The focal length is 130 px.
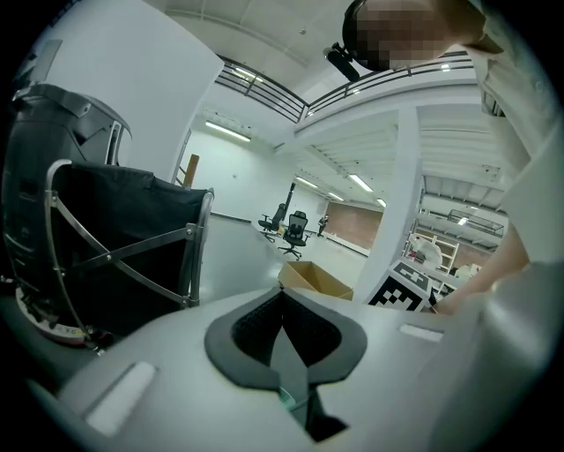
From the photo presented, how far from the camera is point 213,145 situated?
3.121m

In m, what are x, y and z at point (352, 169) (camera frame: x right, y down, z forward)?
(2.174, -1.674, 3.627)

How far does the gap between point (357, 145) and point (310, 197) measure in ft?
9.658

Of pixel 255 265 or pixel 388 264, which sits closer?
pixel 388 264

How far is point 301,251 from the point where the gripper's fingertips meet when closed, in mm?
3713

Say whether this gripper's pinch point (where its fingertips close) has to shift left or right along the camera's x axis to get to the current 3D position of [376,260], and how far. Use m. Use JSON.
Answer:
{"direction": "right", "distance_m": 0.876}

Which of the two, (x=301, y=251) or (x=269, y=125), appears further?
(x=301, y=251)

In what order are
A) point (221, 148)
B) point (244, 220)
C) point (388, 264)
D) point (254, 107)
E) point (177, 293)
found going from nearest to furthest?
point (177, 293) < point (388, 264) < point (254, 107) < point (221, 148) < point (244, 220)

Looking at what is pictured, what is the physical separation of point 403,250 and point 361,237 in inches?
166.43

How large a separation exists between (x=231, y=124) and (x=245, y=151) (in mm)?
871

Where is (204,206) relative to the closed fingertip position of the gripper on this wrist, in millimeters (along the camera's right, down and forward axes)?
(-189, -94, 173)

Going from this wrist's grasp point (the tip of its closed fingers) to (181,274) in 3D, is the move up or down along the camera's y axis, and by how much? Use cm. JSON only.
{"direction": "down", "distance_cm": 9.0}

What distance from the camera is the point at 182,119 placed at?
755mm

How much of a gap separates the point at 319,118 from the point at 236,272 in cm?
288.0

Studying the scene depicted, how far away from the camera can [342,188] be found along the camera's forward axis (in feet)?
16.616

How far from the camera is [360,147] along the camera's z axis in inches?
97.24

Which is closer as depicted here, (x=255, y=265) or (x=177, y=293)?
(x=177, y=293)

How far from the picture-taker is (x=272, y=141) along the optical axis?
363.5 centimetres

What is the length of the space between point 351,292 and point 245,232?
2609 millimetres

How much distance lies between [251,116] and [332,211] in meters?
4.764

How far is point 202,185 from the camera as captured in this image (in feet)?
10.797

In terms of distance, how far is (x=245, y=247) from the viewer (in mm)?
2194

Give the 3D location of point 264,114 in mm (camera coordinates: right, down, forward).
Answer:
(-371, -2389, 2415)

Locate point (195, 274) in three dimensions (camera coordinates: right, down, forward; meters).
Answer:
(-0.232, 0.138, 0.308)

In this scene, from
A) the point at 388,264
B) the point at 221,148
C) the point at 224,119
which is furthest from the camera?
the point at 221,148

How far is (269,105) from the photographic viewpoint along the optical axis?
244.7 centimetres

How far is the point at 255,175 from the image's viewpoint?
3.914 meters
